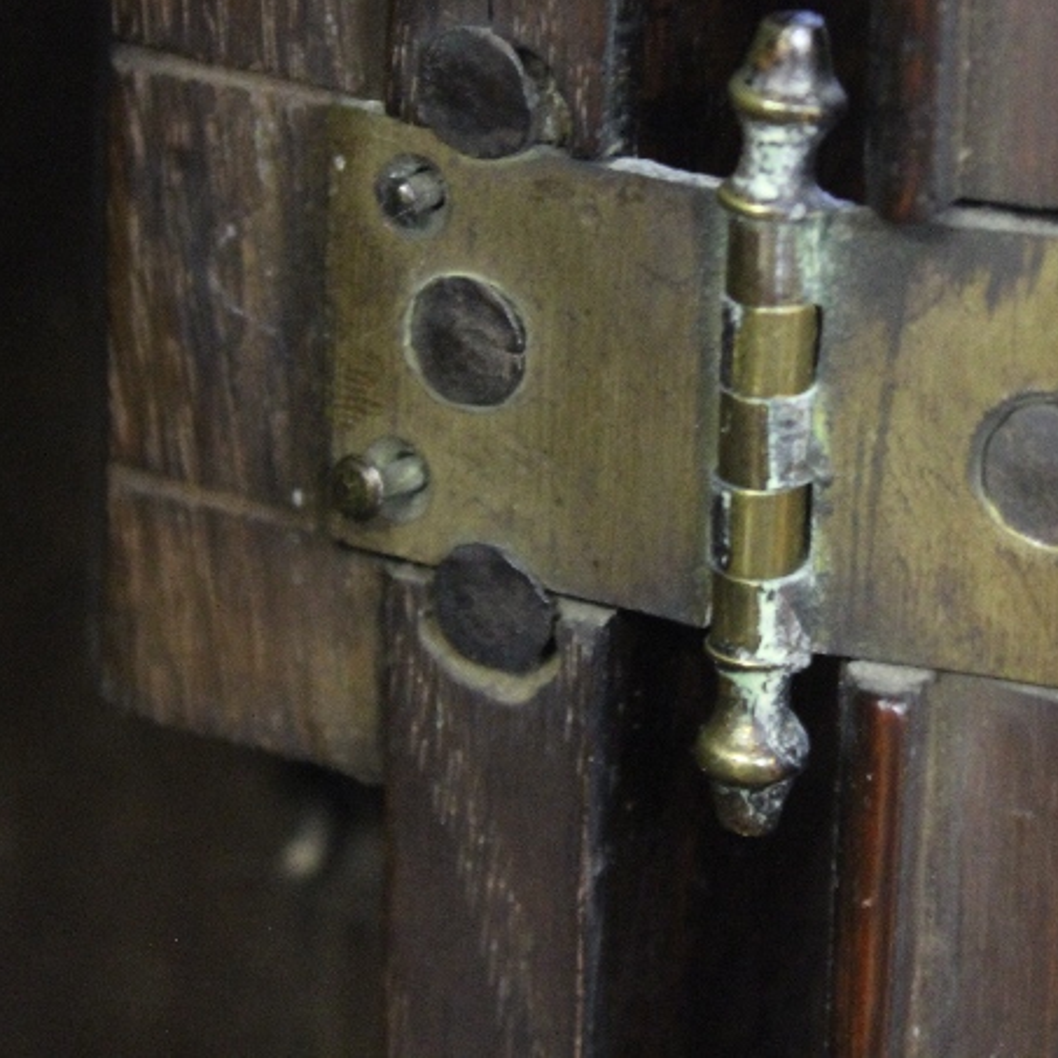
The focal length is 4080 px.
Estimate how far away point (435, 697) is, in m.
0.346
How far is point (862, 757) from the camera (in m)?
0.326
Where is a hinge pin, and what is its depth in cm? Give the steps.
Location: (769, 421)
Endpoints: (748, 834), (783, 15)
Apparent span = sqrt((783 - 748)**2 + (834 - 15)**2) = 820 px
Actual span ~ 6.4 cm
Distance from the camera = focal length * actual span / apparent span = 4080 * 6.4 / 820 = 31.8 cm
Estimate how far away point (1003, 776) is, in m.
0.326
